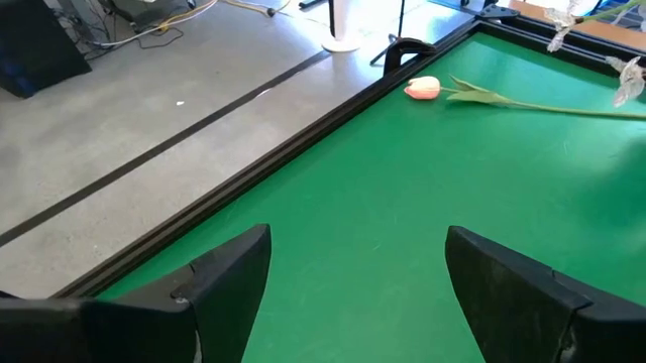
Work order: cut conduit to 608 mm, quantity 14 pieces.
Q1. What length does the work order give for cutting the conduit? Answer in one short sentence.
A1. The conduit is to be cut to 608 mm.

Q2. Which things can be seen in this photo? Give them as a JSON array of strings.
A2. ["gripper fingers", "green tabletop", "black table edge", "tulip", "cables", "grey floor"]

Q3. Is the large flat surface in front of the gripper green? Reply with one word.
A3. Yes

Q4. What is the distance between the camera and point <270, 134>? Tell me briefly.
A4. The z-distance from the camera to point <270, 134> is 1741 mm.

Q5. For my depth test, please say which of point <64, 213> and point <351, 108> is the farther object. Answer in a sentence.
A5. Given point <64, 213> and point <351, 108>, the farther one from the lens is point <64, 213>.

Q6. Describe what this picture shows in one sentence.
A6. A black two-fingered gripper is held over a green surface with a dark frame, where a pale pink tulip lies near the far edge, with a grey floor and some cables beyond.

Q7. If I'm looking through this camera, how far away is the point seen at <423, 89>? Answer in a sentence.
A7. The camera sees the point seen at <423, 89> at a depth of 500 mm.

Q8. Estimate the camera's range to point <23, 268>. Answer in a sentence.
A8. The estimated depth of point <23, 268> from the camera is 1337 mm.

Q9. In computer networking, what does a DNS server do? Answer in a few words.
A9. Translates domain names into IP addresses

